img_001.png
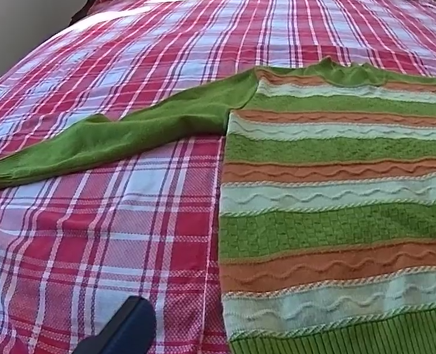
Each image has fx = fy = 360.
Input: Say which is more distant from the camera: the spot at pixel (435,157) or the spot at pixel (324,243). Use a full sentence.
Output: Of the spot at pixel (435,157) and the spot at pixel (324,243), the camera is farther from the spot at pixel (435,157).
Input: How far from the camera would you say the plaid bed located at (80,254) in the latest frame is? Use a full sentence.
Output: The depth of the plaid bed located at (80,254) in the latest frame is 31.8 cm.
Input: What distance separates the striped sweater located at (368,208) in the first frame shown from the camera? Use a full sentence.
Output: Seen from the camera, the striped sweater located at (368,208) in the first frame shown lies at a depth of 30.7 cm.
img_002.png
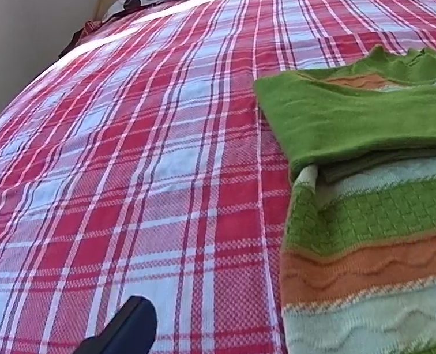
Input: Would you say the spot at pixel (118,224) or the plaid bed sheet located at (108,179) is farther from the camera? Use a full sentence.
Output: Between the spot at pixel (118,224) and the plaid bed sheet located at (108,179), the more distant from the lens is the plaid bed sheet located at (108,179).
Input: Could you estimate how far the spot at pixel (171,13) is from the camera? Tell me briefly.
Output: The depth of the spot at pixel (171,13) is 106.9 cm.
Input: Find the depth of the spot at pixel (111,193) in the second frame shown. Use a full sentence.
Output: The spot at pixel (111,193) in the second frame shown appears at a camera distance of 32.5 cm.
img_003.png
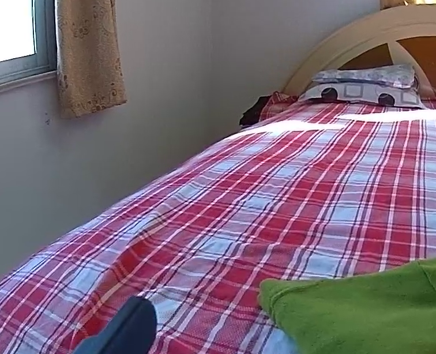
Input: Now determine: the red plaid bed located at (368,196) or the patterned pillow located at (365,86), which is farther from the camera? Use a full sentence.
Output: From the camera's viewpoint, the farther of the red plaid bed located at (368,196) and the patterned pillow located at (365,86) is the patterned pillow.
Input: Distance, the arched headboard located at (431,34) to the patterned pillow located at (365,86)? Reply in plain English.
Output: Straight-line distance, the arched headboard located at (431,34) to the patterned pillow located at (365,86): 52.7 cm.
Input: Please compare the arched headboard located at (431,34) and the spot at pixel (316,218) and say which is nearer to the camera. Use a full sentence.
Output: Weighing the arched headboard located at (431,34) against the spot at pixel (316,218) for camera distance, the nearer is the spot at pixel (316,218).
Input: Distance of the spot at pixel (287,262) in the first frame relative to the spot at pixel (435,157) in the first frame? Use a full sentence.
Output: The 3D distance between the spot at pixel (435,157) in the first frame and the spot at pixel (287,262) in the first frame comes to 22.7 cm.
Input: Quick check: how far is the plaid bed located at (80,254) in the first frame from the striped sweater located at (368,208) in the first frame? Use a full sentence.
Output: From the plaid bed located at (80,254) in the first frame to the striped sweater located at (368,208) in the first frame it is 27.9 cm.
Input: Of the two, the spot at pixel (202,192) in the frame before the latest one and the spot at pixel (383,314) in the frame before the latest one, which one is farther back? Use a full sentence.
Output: Out of the spot at pixel (202,192) in the frame before the latest one and the spot at pixel (383,314) in the frame before the latest one, the one further from the camera is the spot at pixel (202,192) in the frame before the latest one.
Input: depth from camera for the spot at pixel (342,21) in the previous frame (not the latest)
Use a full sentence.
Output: The camera sees the spot at pixel (342,21) in the previous frame (not the latest) at a depth of 60.2 cm.
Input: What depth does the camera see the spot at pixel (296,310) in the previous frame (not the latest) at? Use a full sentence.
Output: Measured from the camera, the spot at pixel (296,310) in the previous frame (not the latest) is 17.3 cm away.
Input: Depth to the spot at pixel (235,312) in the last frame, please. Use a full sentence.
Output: The z-distance from the camera to the spot at pixel (235,312) in the last frame is 38.8 cm.
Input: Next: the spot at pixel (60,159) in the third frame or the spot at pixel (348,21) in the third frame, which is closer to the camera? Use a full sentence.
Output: For the spot at pixel (60,159) in the third frame versus the spot at pixel (348,21) in the third frame, closer to the camera is the spot at pixel (60,159) in the third frame.
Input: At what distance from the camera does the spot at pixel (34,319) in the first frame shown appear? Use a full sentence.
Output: The spot at pixel (34,319) in the first frame shown appears at a camera distance of 27.7 cm.
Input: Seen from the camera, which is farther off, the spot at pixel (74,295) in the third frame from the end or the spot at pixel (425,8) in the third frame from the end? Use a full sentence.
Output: As for the spot at pixel (74,295) in the third frame from the end and the spot at pixel (425,8) in the third frame from the end, the farther away is the spot at pixel (425,8) in the third frame from the end.
